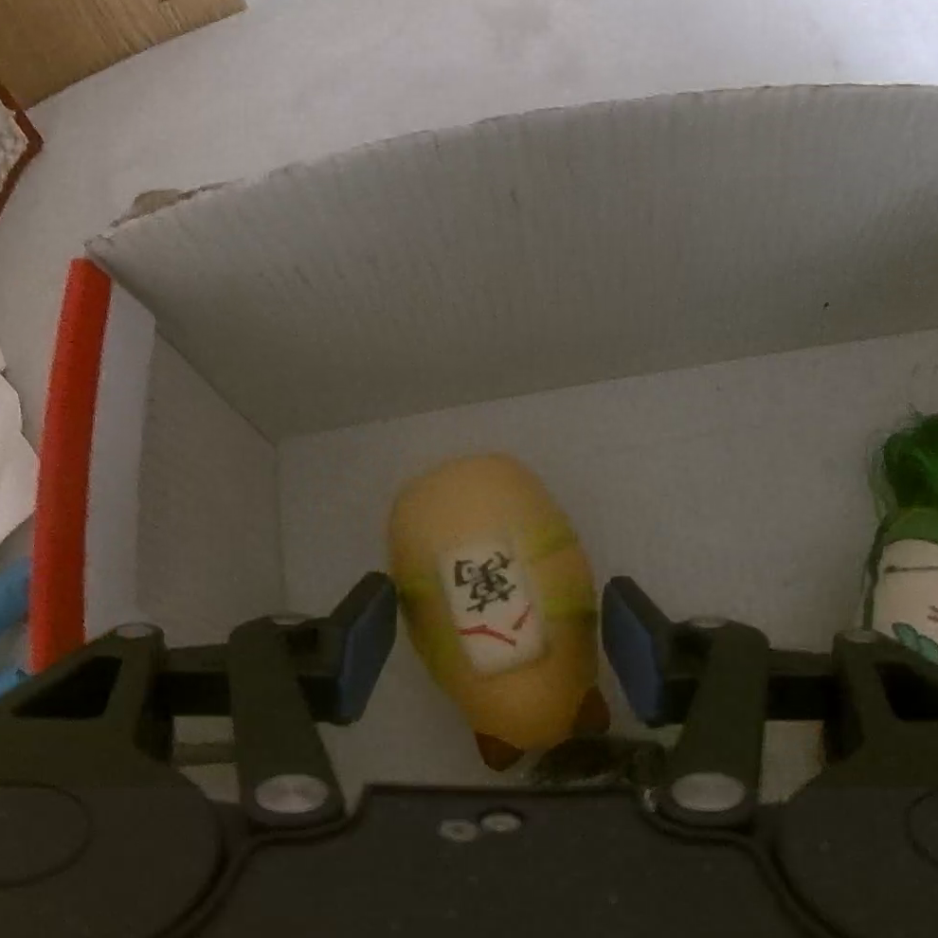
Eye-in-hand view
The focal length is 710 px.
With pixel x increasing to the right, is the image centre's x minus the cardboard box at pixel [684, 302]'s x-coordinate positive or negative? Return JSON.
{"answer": "negative"}

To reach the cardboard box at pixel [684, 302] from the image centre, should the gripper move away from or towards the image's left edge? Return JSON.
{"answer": "away from"}

